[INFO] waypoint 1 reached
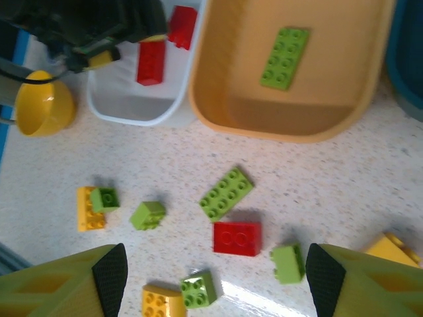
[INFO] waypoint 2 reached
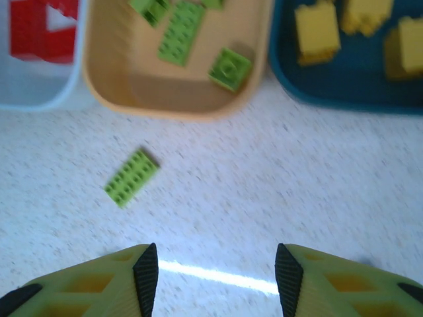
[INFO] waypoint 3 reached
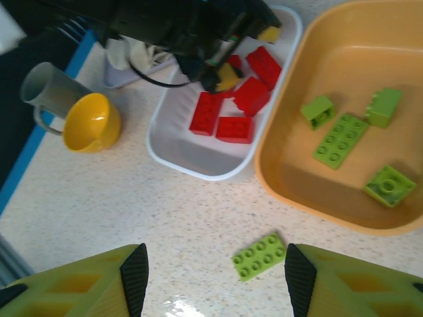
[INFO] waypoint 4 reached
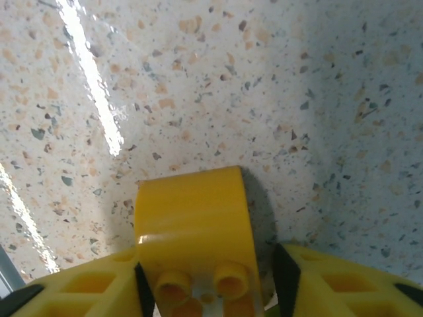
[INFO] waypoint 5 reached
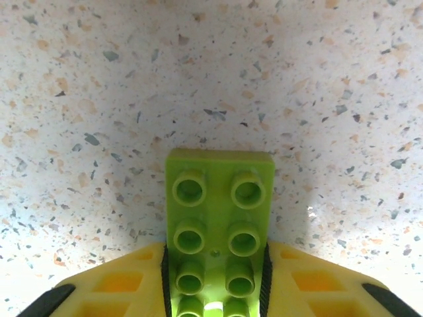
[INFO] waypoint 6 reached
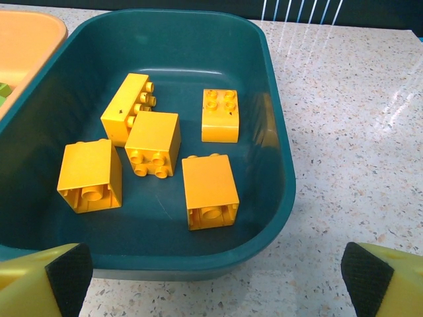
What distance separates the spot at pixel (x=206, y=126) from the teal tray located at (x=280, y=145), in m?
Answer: 0.088
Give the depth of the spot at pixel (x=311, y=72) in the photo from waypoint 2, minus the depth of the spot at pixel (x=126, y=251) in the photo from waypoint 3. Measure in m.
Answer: 0.173
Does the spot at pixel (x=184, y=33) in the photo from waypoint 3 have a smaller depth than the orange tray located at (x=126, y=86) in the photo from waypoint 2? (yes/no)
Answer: yes
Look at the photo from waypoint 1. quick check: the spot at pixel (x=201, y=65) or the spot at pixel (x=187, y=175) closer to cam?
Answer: spot at pixel (x=201, y=65)
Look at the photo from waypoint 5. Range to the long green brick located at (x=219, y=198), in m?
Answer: 0.078
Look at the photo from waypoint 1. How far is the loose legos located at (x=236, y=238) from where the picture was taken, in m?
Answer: 0.265
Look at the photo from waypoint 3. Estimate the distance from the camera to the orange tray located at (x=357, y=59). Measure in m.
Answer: 0.328
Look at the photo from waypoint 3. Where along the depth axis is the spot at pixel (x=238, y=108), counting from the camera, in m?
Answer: 0.367
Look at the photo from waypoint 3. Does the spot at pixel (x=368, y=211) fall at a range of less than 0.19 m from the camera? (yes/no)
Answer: no
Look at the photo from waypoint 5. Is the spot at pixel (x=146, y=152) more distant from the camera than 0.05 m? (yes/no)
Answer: yes
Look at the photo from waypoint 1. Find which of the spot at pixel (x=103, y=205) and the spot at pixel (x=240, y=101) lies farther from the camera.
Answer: spot at pixel (x=103, y=205)
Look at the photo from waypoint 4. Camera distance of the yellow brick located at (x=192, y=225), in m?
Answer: 0.070
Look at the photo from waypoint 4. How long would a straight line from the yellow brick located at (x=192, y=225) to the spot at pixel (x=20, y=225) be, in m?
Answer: 0.065
